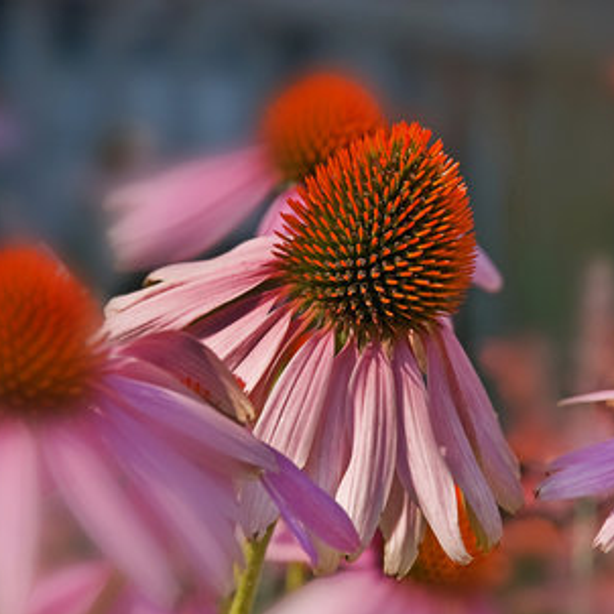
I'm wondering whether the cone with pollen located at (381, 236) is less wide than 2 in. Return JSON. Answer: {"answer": true}
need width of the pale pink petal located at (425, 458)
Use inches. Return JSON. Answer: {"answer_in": 0.3}
